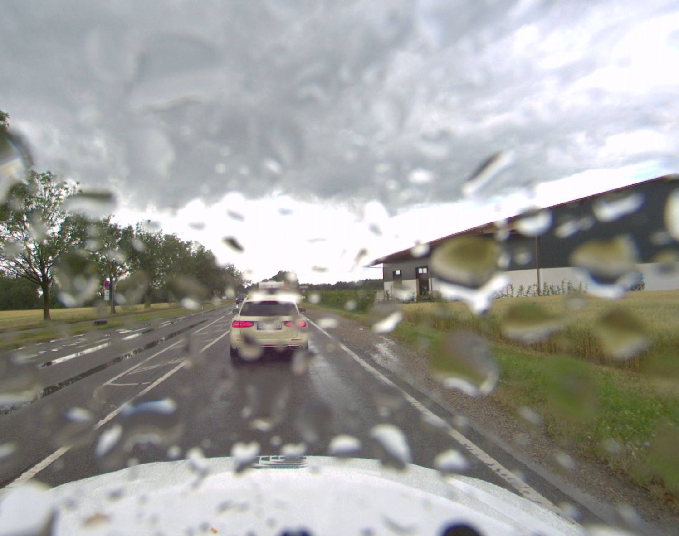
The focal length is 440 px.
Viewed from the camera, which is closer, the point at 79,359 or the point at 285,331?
the point at 285,331

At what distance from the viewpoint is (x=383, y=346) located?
12.9 m

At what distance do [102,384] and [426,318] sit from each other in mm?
16763

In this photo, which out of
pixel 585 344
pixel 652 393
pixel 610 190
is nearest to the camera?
pixel 652 393

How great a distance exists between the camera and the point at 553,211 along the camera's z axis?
4301cm

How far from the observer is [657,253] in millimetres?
44084

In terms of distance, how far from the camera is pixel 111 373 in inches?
320

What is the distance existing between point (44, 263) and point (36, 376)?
28.6m

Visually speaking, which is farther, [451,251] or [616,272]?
[451,251]

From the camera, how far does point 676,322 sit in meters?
10.4

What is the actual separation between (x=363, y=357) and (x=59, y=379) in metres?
6.49

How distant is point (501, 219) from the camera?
41.1 metres

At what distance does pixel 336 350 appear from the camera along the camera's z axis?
11.4m

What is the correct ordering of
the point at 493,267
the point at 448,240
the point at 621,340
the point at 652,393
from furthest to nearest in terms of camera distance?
the point at 448,240, the point at 493,267, the point at 621,340, the point at 652,393

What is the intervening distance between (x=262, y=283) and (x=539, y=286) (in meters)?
25.0

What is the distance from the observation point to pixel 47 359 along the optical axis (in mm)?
10629

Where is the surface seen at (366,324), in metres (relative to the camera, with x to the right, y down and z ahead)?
(1.16, 2.80, 22.33)

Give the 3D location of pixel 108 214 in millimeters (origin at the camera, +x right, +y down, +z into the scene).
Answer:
(-25948, -5940, 45726)

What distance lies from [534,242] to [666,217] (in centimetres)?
1094

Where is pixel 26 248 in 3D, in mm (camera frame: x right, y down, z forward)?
(-22905, -1485, 28802)

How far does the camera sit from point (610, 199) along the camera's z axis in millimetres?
43671

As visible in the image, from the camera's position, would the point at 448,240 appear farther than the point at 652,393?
Yes

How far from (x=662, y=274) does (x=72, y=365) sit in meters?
48.6
